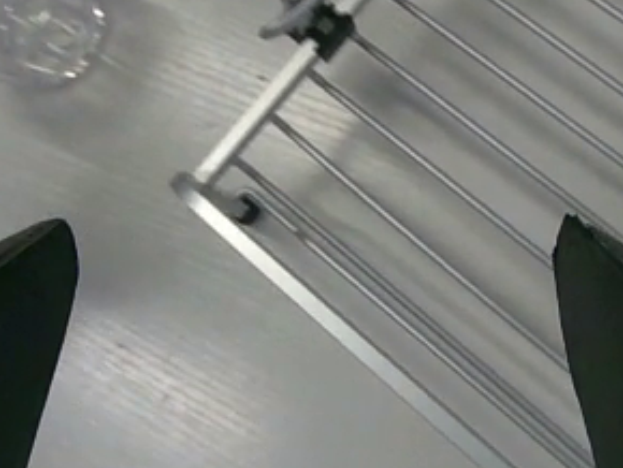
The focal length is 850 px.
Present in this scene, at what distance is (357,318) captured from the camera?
0.380 meters

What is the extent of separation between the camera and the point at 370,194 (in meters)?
0.382

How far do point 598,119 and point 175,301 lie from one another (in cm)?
20.9

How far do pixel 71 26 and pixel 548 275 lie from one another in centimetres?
25.0

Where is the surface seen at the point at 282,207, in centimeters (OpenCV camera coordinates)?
(-1.3, -1.3, 39.4)

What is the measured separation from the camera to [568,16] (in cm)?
36.9

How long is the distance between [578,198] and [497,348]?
74 mm

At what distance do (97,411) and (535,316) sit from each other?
0.669 ft

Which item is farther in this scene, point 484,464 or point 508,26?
point 508,26

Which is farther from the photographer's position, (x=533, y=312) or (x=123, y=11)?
(x=123, y=11)

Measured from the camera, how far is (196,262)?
399mm

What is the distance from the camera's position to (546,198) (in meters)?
0.366

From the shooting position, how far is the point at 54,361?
147 mm

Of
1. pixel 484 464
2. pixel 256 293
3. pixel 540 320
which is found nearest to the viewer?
pixel 484 464

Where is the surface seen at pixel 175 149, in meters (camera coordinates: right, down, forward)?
(-0.065, -0.041, 0.406)

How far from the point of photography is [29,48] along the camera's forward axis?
0.393 m

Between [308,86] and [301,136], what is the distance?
0.125 ft

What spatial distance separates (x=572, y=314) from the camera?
0.142 meters

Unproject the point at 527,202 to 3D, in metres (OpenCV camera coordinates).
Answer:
(0.095, -0.014, 0.368)

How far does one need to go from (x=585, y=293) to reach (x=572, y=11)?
0.272 meters

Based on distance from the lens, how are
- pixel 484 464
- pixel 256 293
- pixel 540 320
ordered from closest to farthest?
pixel 484 464 → pixel 540 320 → pixel 256 293

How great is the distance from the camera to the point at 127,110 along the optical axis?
41.3 cm

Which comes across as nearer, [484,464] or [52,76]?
[484,464]
